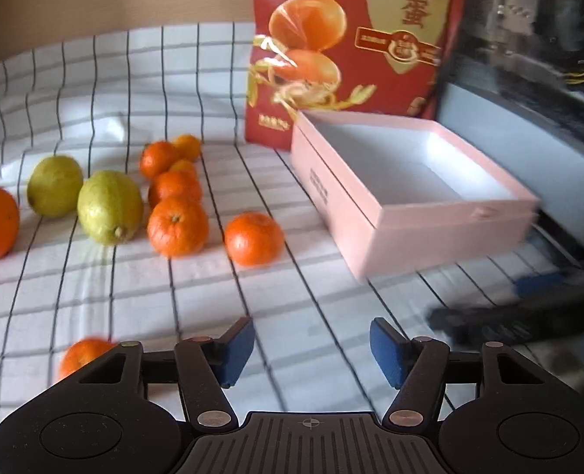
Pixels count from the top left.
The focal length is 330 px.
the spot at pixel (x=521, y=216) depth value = 256 millimetres
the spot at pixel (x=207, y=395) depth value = 69 millimetres
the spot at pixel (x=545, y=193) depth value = 288 millimetres
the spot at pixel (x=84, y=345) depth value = 139 millimetres
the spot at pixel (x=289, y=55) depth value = 342 millimetres
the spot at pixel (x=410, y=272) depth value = 256 millimetres
